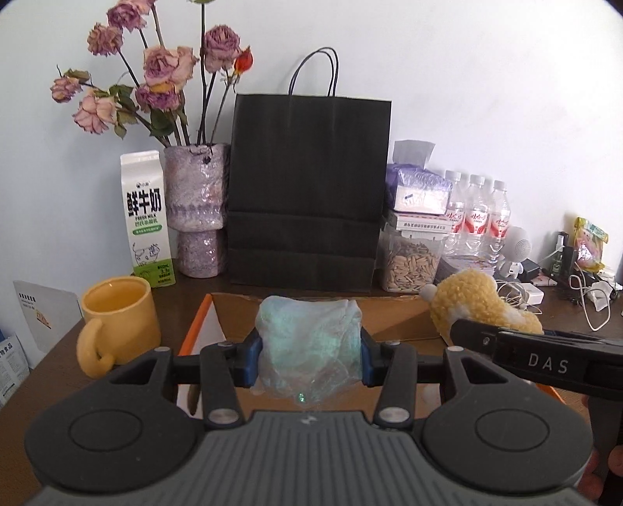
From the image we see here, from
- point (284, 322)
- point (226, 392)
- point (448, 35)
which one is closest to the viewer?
point (226, 392)

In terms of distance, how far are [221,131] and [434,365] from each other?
0.535 meters

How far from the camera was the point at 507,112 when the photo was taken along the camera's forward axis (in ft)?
1.568

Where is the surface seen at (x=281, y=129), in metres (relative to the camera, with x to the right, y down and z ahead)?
(-0.044, -0.207, 0.428)

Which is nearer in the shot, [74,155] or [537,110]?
[537,110]

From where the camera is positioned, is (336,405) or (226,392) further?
(336,405)

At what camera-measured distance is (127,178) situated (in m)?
0.378

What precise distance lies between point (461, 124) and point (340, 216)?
341 millimetres

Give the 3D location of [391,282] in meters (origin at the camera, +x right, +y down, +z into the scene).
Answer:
(0.144, 0.040, 0.498)

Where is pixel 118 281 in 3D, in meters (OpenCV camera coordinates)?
(-0.251, 0.029, 0.324)

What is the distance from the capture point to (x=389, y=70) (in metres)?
0.465

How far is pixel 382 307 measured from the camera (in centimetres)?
34.6

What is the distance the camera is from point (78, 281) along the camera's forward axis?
0.648 metres

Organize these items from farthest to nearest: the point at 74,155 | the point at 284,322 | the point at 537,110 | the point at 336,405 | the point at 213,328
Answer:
the point at 74,155
the point at 537,110
the point at 213,328
the point at 336,405
the point at 284,322

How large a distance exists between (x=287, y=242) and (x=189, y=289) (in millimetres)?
189

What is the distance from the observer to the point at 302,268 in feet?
1.631

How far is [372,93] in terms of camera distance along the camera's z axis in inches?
19.09

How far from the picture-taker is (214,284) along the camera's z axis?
0.498 metres

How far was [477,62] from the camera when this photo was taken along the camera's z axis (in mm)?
442

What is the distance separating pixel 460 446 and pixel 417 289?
0.489 metres

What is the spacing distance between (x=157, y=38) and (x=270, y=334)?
26.33 inches

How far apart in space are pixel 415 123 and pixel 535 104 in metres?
0.351

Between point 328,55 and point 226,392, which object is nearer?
point 226,392
